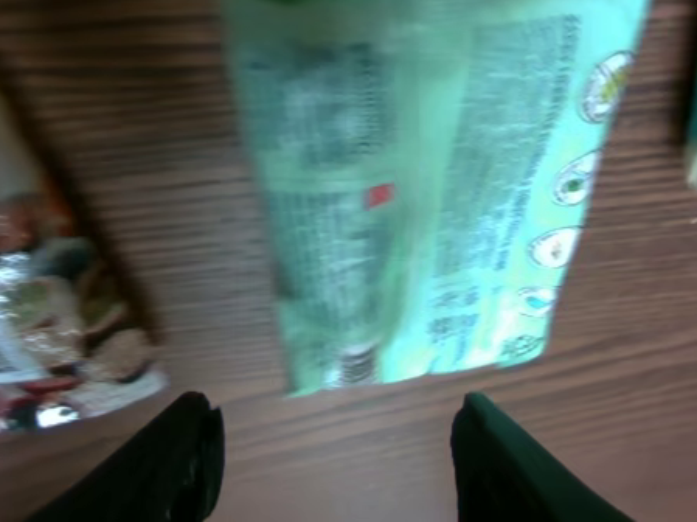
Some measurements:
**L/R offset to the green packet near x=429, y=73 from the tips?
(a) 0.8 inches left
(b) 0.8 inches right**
b

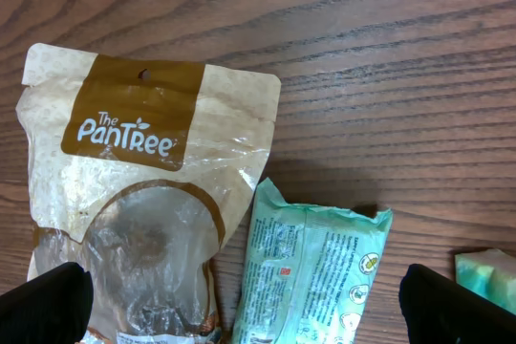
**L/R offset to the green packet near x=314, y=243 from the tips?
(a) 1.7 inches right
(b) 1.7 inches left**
a

